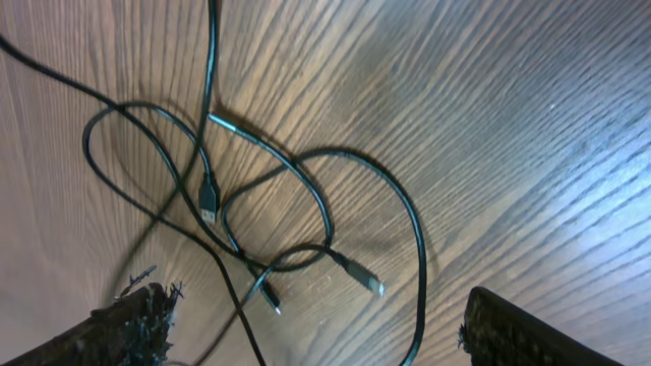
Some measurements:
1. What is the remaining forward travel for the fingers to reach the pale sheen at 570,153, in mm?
Roughly 76 mm.
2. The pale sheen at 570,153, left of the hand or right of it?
My answer: right.
